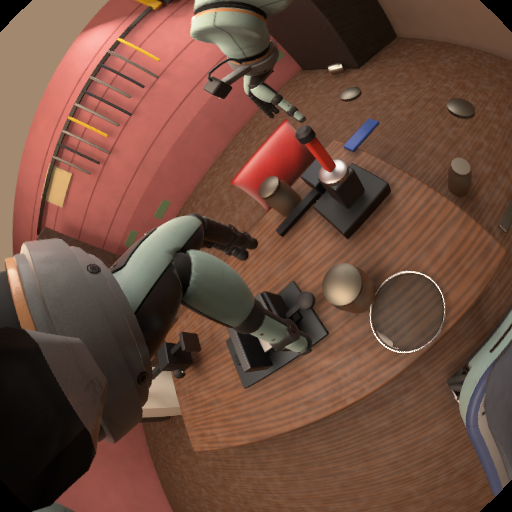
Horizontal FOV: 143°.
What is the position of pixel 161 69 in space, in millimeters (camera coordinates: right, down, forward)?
(-797, -1573, 1081)

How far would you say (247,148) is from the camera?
1.496m

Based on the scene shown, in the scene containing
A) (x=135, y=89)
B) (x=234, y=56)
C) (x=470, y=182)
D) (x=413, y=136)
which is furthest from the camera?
(x=135, y=89)

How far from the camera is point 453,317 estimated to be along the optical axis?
0.256 metres

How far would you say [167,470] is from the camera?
0.941 m

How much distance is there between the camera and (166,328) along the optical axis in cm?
6.1

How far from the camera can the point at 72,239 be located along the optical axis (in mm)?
1435

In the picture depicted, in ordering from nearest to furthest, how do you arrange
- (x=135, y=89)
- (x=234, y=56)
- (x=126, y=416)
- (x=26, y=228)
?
1. (x=126, y=416)
2. (x=234, y=56)
3. (x=135, y=89)
4. (x=26, y=228)

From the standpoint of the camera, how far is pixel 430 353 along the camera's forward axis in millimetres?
392

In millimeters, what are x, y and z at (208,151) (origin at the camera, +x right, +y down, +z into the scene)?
(-464, -1021, 1787)

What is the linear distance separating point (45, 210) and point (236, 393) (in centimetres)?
248.6

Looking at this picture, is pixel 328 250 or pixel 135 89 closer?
pixel 328 250

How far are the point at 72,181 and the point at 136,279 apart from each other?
229.0cm

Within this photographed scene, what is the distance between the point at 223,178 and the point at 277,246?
1.171 meters

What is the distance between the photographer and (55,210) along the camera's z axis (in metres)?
1.383

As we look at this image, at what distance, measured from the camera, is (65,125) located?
0.941 metres

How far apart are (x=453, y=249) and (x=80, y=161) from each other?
243.8 centimetres

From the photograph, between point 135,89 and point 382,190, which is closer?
point 382,190

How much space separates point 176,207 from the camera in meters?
2.047

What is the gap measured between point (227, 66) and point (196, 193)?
1.297m

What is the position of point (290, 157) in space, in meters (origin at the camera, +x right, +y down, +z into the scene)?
(0.151, -0.431, 0.817)

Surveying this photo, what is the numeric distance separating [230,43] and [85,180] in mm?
2131

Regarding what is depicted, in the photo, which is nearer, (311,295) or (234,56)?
(234,56)
